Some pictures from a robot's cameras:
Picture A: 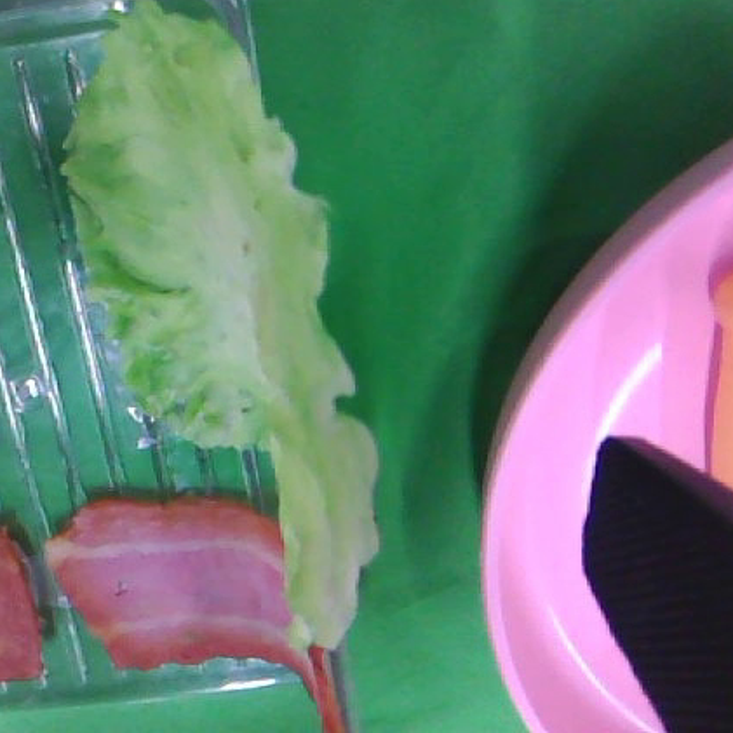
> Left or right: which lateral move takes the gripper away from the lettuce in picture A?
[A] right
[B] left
[A]
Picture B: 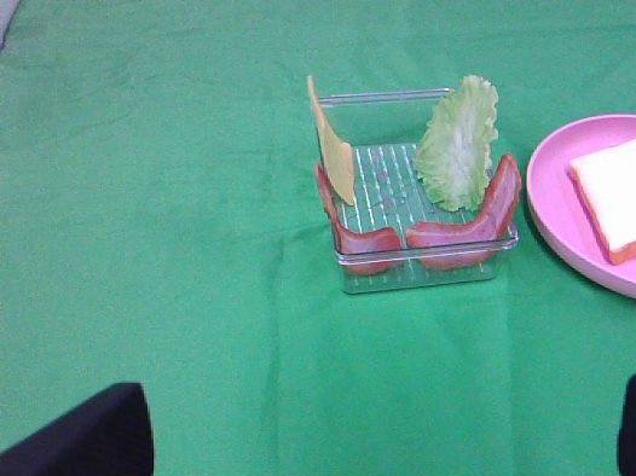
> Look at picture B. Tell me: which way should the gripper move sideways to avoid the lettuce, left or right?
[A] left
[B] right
[A]
